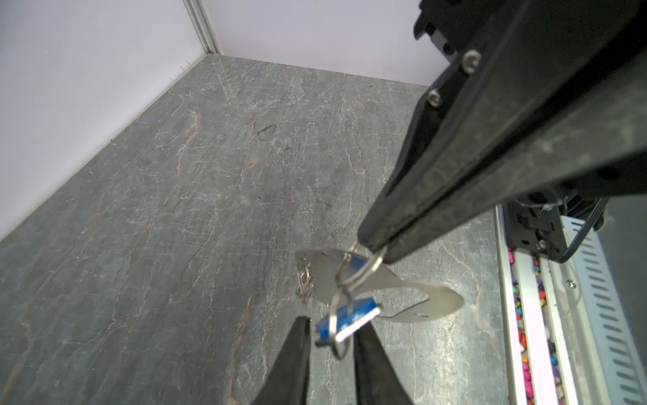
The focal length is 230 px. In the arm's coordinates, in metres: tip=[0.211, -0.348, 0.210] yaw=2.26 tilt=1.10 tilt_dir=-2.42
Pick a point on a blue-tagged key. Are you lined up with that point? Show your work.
Blue-tagged key: at (367, 309)
Where the gripper would land, going straight down: (325, 331)
Gap right in the picture ≈ 0.016 m
Gap up in the picture ≈ 0.004 m
Picture right, in the arm's axes = (cos(yaw), sin(yaw)) = (cos(2.26), sin(2.26)) = (-0.636, 0.772)
Picture up, in the arm's axes = (-sin(yaw), cos(yaw)) = (-0.772, -0.636)
Move = gap right × picture right + gap up × picture up = 0.016 × (-0.636, 0.772) + 0.004 × (-0.772, -0.636) = (-0.013, 0.010) m
Target = tip + move = (0.211, -0.348) + (-0.013, 0.010) = (0.198, -0.338) m
Length of the move = √((-0.013)² + 0.010²) = 0.016 m
Lined up (within 0.02 m)? 0.016 < 0.02, so yes
